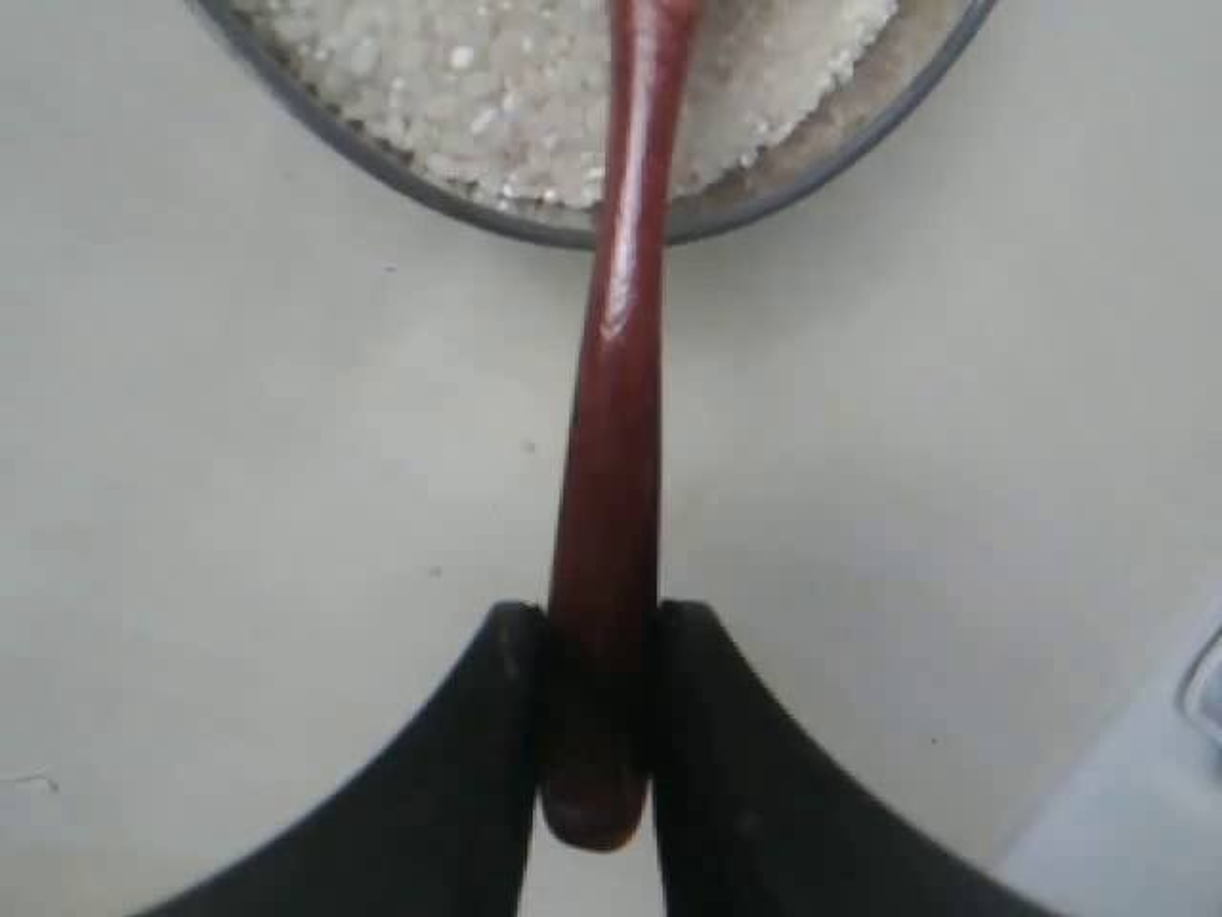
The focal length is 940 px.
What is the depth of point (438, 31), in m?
0.120
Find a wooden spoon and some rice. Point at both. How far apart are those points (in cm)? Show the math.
Wooden spoon: at (615, 440), depth ≈ 10.8 cm
Rice: at (480, 77), depth ≈ 12.5 cm
Gap across the image ≈ 5.1 cm
Depth gap = 12.5 - 10.8 = 1.7 cm
Total distance = sqrt(gap across the image^2 + depth gap^2) = sqrt(5.1^2 + 1.7^2) = 5.4 cm
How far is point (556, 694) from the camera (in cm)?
10.7
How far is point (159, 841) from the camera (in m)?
0.223
